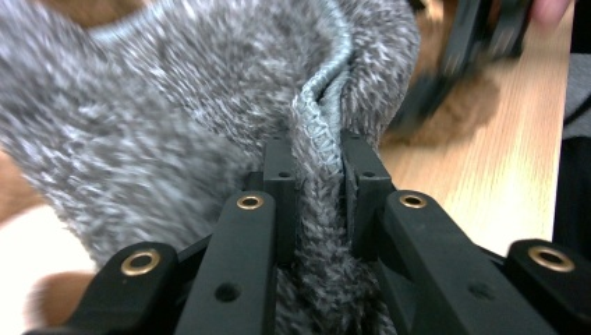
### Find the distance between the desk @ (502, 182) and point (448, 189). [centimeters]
Around 3.3 cm, point to point.

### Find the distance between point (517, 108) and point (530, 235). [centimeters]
Around 9.8 cm, point to point.

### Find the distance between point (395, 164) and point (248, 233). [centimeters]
Around 15.7 cm, point to point.

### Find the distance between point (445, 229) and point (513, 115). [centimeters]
Around 19.5 cm, point to point.

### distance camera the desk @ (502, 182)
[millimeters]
185 mm.

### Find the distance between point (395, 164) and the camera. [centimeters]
It's roughly 20.2 cm from the lens.

